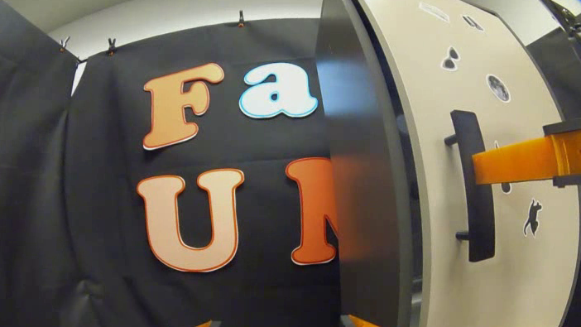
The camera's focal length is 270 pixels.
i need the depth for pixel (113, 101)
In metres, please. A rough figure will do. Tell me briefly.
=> The depth of pixel (113, 101) is 0.74m.
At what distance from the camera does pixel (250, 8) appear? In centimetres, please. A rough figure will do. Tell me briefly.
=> From the viewpoint of this photo, pixel (250, 8) is 98cm away.
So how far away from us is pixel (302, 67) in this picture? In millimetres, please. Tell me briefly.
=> Looking through the camera, pixel (302, 67) is about 775mm away.
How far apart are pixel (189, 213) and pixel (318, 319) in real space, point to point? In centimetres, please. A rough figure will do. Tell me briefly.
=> Going straight from pixel (189, 213) to pixel (318, 319) covers 47cm.
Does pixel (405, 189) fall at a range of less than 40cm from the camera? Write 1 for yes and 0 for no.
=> 1
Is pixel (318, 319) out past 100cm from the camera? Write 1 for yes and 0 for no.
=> 0
